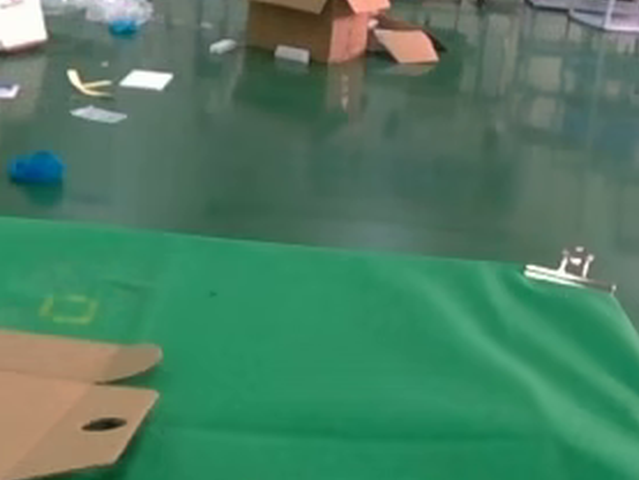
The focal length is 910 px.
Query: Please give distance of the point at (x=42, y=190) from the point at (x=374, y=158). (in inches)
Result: About 47.2 inches.
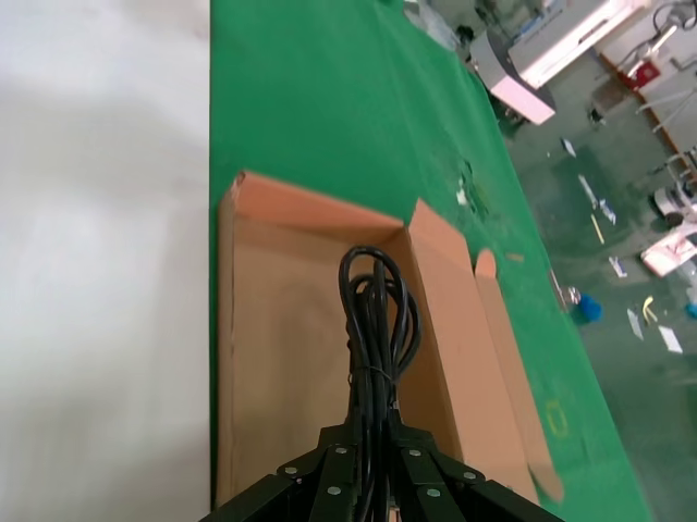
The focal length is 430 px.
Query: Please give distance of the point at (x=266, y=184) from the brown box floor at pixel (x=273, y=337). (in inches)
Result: About 4.9 inches.
